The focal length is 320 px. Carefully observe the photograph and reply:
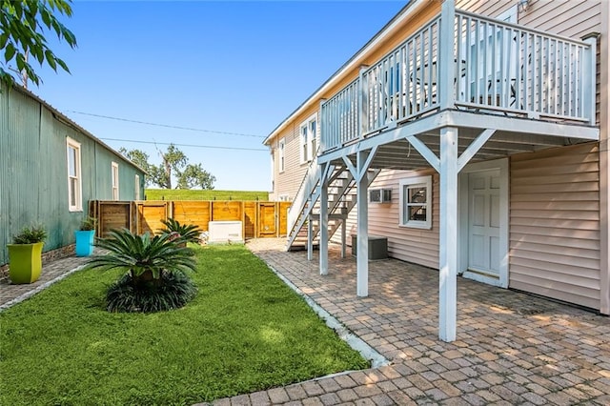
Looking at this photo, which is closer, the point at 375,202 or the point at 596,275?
the point at 596,275

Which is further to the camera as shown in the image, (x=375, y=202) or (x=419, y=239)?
(x=375, y=202)

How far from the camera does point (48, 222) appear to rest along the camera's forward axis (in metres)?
7.81

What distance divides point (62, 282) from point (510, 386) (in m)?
6.89

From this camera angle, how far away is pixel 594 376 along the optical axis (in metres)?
2.65

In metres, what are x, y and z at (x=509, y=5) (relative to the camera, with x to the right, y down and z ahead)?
(3.37, -3.26, 5.35)

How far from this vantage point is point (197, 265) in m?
7.48

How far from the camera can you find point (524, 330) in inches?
143

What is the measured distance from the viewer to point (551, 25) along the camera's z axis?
15.5ft

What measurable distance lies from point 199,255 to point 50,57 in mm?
7337

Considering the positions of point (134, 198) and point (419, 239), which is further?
point (134, 198)

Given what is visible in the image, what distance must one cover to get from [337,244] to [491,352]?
7.98 metres

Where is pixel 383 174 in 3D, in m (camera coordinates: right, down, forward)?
(2.16, -0.77, 8.89)

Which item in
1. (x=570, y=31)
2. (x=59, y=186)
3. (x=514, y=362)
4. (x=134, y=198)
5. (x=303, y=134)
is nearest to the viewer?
(x=514, y=362)

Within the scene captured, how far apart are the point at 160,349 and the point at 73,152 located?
928cm

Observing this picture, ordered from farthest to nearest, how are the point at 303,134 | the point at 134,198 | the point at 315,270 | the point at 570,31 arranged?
the point at 134,198, the point at 303,134, the point at 315,270, the point at 570,31

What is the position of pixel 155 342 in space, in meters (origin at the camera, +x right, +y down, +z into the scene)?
(-1.53, 1.43, 3.32)

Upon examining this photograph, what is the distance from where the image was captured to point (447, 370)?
278 cm

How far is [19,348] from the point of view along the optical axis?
3.17m

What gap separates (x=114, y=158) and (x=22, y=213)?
342 inches

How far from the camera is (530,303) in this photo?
4.57m

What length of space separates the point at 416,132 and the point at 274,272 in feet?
14.0

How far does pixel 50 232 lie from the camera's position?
25.9 feet
